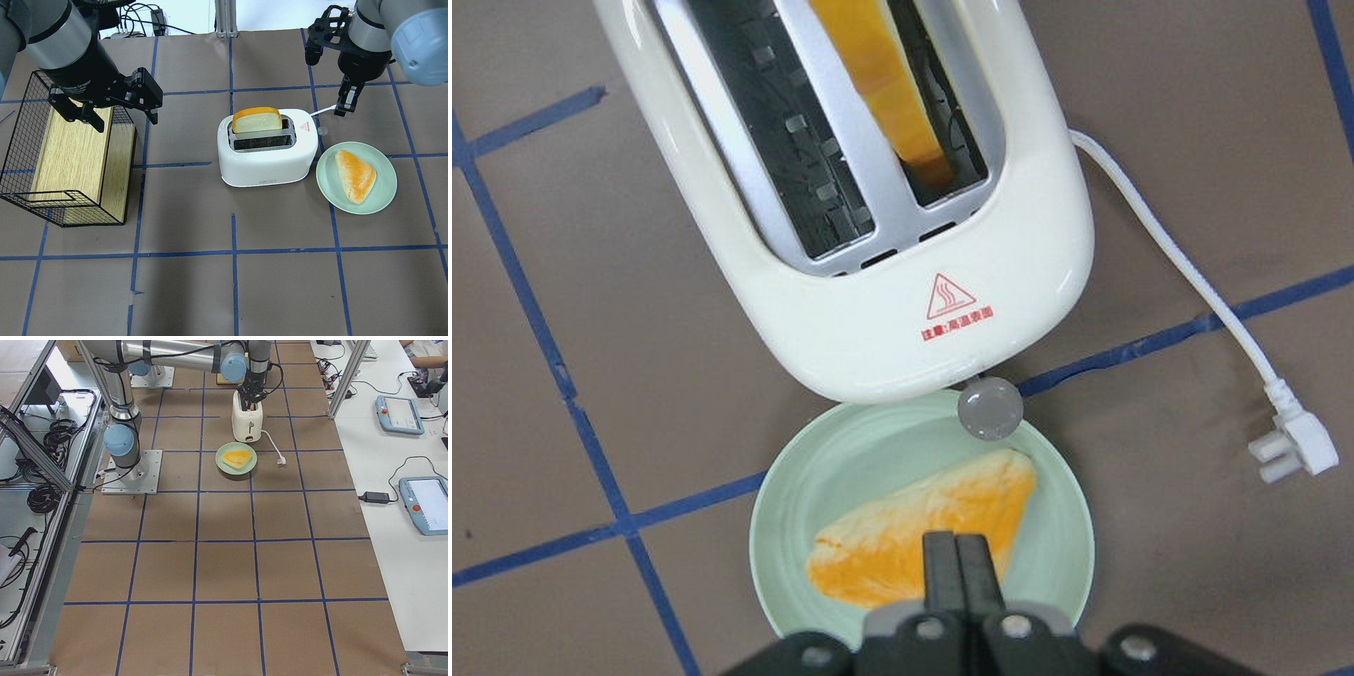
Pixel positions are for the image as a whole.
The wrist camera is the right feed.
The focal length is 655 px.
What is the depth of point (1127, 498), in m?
0.387
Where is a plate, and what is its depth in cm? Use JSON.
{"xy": [784, 508], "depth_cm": 38.9}
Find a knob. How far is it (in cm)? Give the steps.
Position in the image: (988, 408)
Endpoints: (957, 408), (1023, 408)
Span in pixels = 1023 - 957 = 66 px
Real span ~ 2.4 cm
Distance = focal length * real span / span in pixels = 655 * 2.4 / 66 = 23.8 cm
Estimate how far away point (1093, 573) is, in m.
0.395
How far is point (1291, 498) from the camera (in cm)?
38.2
